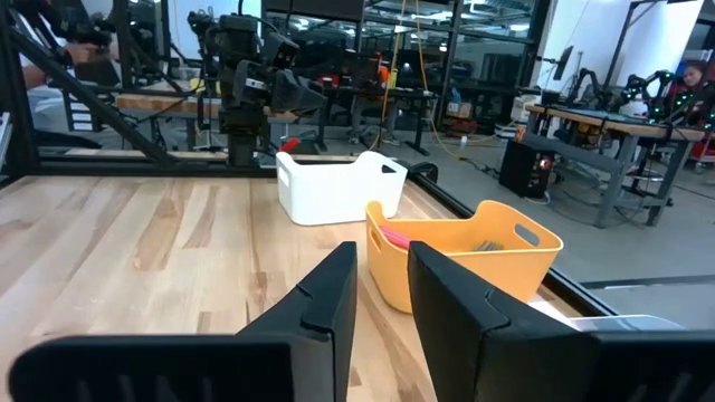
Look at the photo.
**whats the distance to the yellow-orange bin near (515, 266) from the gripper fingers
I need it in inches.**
11.7 inches

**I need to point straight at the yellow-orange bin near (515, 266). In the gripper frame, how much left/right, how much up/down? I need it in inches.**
right by 5.8 inches and down by 5.3 inches

